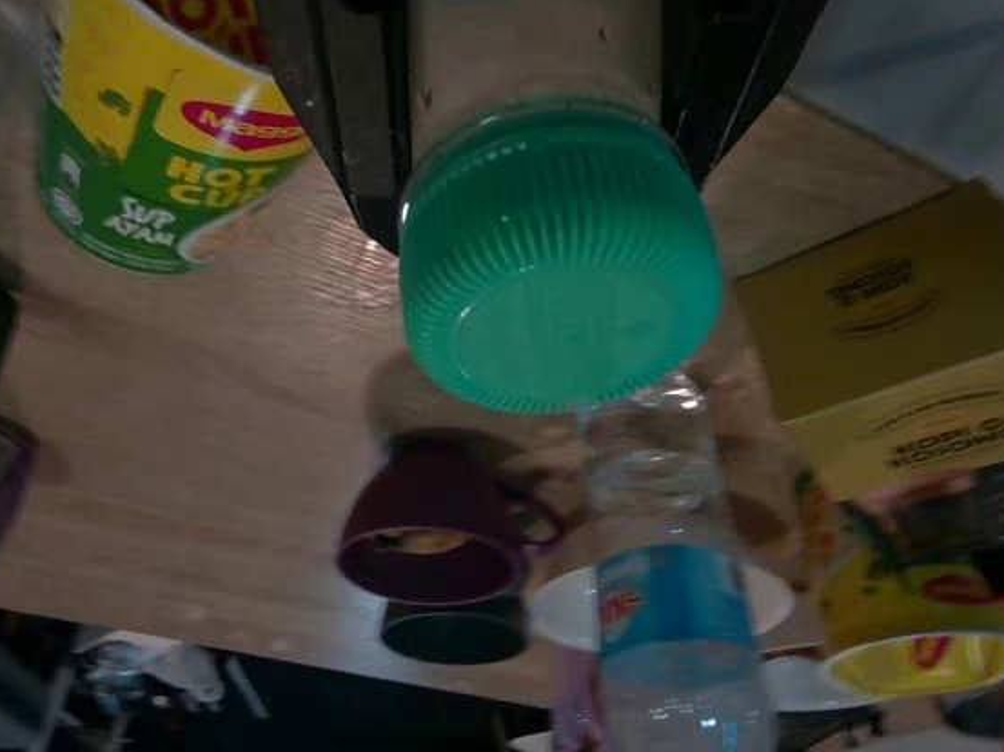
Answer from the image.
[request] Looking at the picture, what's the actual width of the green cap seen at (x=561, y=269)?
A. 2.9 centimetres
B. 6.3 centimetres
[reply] A. 2.9 centimetres
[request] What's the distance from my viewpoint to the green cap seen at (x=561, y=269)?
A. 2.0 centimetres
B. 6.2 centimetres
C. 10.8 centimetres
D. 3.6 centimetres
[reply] B. 6.2 centimetres
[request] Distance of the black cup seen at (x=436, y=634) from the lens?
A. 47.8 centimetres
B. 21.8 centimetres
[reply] A. 47.8 centimetres
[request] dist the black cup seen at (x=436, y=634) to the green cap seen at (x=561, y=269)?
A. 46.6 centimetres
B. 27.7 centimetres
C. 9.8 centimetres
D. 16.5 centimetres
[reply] A. 46.6 centimetres
